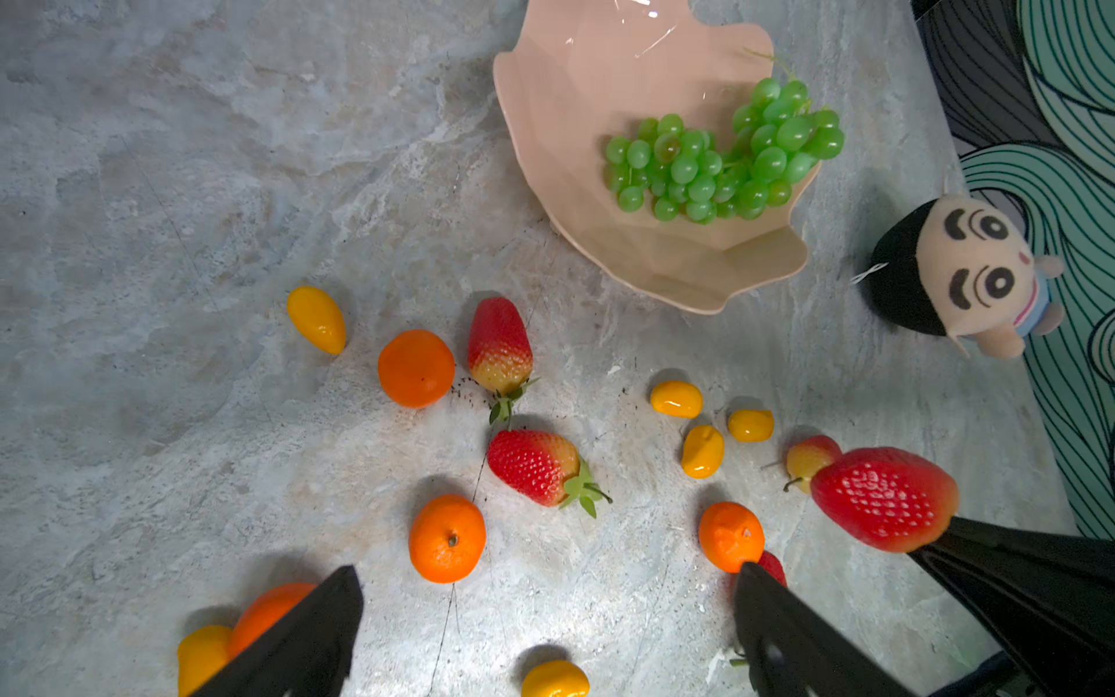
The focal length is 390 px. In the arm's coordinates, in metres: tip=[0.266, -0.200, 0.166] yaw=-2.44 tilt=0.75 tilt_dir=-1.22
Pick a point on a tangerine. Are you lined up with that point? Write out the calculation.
Tangerine: pixel (446, 539)
Where the gripper would land if it went straight down: (475, 506)
Offset right in the picture ≈ -0.016 m
Offset up in the picture ≈ -0.014 m
Picture right, in the arm's axes = (cos(yaw), sin(yaw)) = (cos(-2.44), sin(-2.44)) = (-0.764, -0.645)
Picture up, in the arm's axes = (-sin(yaw), cos(yaw)) = (0.645, -0.764)
Move = offset right × picture right + offset up × picture up = -0.016 × (-0.764, -0.645) + (-0.014) × (0.645, -0.764) = (0.003, 0.021) m
New position = tip + move = (0.266, -0.200) + (0.003, 0.021) = (0.269, -0.179) m
Distance to move = √(0.003² + 0.021²) = 0.021 m
Lined up (within 0.02 m)? 0.021 ≥ 0.02, so no
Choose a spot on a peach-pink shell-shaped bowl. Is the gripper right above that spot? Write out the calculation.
Peach-pink shell-shaped bowl: pixel (514, 121)
Where the gripper would land if it went straight down: (475, 506)
Offset right in the picture ≈ 0.009 m
Offset up in the picture ≈ 0.208 m
Picture right, in the arm's axes = (cos(yaw), sin(yaw)) = (cos(-2.44), sin(-2.44)) = (-0.764, -0.645)
Picture up, in the arm's axes = (-sin(yaw), cos(yaw)) = (0.645, -0.764)
Move = offset right × picture right + offset up × picture up = 0.009 × (-0.764, -0.645) + 0.208 × (0.645, -0.764) = (0.127, -0.165) m
New position = tip + move = (0.266, -0.200) + (0.127, -0.165) = (0.393, -0.365) m
Distance to move = √(0.127² + (-0.165)²) = 0.208 m
Lined up (within 0.02 m)? 0.208 ≥ 0.02, so no
